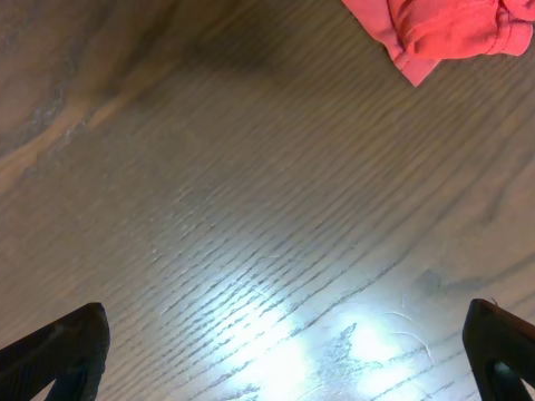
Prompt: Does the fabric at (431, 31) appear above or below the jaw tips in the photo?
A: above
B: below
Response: A

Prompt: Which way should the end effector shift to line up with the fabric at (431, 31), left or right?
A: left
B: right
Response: B

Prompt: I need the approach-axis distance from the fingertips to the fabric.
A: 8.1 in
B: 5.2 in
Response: B

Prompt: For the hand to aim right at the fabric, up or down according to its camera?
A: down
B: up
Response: B

